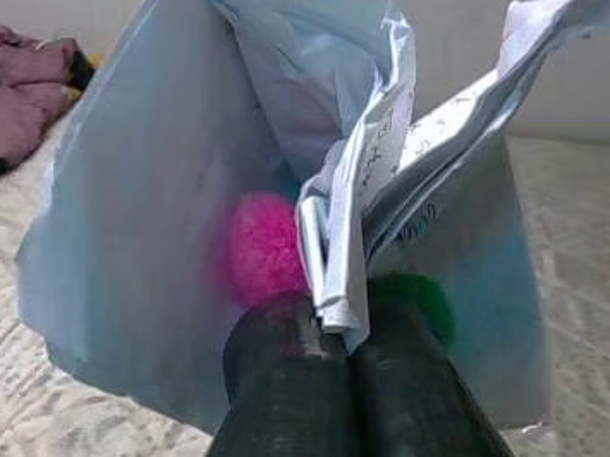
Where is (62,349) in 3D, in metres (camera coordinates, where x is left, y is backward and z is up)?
(0.035, -0.098, -0.017)

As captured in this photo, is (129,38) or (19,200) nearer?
(129,38)

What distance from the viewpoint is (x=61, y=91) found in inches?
52.58

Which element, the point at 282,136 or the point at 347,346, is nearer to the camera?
the point at 347,346

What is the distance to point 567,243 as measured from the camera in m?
0.984

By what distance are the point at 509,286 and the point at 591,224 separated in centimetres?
99.0

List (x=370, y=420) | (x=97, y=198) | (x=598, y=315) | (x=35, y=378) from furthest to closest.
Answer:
(x=598, y=315), (x=35, y=378), (x=97, y=198), (x=370, y=420)

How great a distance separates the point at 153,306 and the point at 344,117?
1.66 inches

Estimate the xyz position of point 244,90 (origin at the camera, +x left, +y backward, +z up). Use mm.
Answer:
(10, -121, 23)

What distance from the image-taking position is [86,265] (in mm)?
98

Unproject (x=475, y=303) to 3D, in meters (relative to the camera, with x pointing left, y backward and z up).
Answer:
(-0.030, -0.123, -0.013)

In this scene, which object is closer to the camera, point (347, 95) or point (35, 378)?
point (347, 95)

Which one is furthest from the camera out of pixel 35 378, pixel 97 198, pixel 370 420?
pixel 35 378

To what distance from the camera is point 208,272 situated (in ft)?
0.351

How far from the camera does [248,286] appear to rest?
0.102m

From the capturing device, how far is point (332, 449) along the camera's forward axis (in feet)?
0.200

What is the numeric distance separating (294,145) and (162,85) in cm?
2.5

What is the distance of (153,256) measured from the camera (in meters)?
0.104

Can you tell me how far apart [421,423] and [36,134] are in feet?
4.007

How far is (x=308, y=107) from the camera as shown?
118 millimetres

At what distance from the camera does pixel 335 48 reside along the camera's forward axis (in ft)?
0.364

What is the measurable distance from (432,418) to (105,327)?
5.0cm

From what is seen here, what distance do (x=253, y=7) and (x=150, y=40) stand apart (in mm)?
17
